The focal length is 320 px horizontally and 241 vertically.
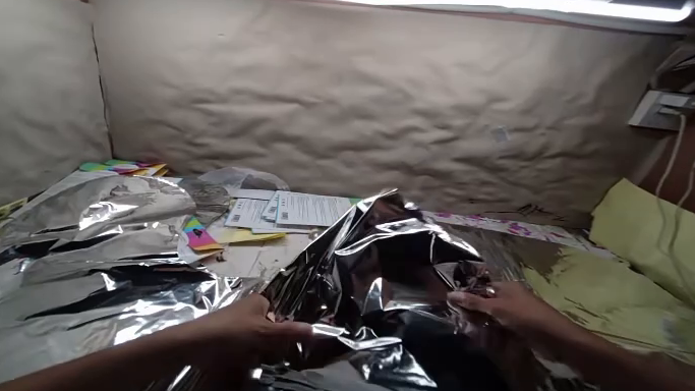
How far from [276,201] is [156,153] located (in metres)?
0.328

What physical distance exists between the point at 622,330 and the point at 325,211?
56.7 centimetres

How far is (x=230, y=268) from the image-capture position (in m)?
0.524

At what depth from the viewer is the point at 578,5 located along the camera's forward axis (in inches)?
14.43

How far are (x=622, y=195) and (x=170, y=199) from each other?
0.945 metres

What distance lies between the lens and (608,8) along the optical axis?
0.369 m

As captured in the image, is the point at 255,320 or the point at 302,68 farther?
the point at 302,68

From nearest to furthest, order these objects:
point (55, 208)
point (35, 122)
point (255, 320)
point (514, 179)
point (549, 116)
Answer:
point (255, 320), point (35, 122), point (55, 208), point (549, 116), point (514, 179)

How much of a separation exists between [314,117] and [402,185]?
29.6cm

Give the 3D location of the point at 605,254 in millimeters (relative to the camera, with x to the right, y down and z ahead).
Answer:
(561, 164, 772)

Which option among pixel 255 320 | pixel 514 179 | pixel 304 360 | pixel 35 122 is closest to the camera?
pixel 255 320

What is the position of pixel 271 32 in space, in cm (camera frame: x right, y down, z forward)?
(-13.8, -39.4, 52.5)

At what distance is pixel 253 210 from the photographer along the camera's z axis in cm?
67.1

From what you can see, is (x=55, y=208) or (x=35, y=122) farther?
(x=55, y=208)

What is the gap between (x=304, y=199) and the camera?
0.729 metres

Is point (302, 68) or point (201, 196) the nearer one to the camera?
point (302, 68)

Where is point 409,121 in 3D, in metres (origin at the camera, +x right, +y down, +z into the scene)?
(0.129, -0.208, 0.659)

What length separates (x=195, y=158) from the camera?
72.8cm

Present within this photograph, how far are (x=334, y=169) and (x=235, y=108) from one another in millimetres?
279

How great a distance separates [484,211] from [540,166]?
0.188m

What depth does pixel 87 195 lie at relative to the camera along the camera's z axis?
2.024ft

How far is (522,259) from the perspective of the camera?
0.674 m

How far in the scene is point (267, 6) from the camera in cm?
50.2
